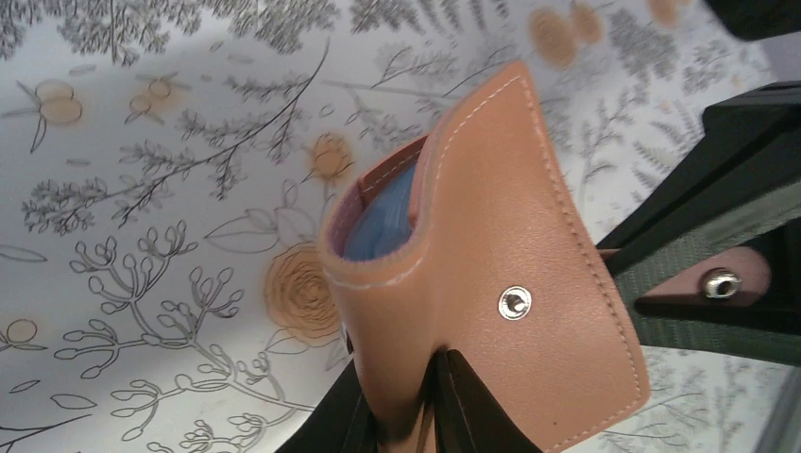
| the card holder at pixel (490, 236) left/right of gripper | right |
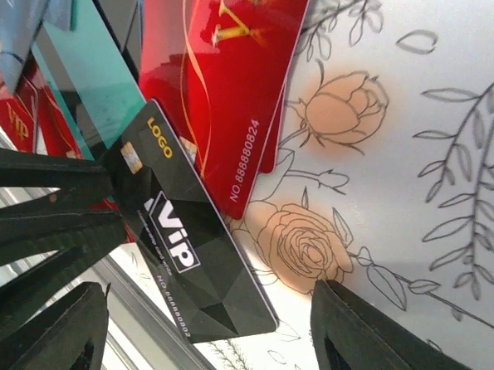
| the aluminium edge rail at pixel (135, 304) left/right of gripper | left |
